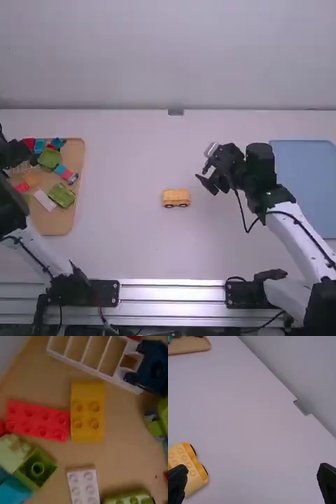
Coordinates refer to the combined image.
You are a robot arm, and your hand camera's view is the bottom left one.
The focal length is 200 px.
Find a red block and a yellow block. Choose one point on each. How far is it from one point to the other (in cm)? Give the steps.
Red block: pixel (38, 420), depth ≈ 20.0 cm
Yellow block: pixel (87, 412), depth ≈ 19.0 cm
Offset in the image plane ≈ 5.0 cm
Depth offset = 20.0 - 19.0 = 1.0 cm
Total distance = sqrt(offset in the image plane^2 + depth offset^2) = sqrt(5.0^2 + 1.0^2) = 5.1 cm
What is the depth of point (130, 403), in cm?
20.6
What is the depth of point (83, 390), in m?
0.19
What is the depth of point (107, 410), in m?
0.21
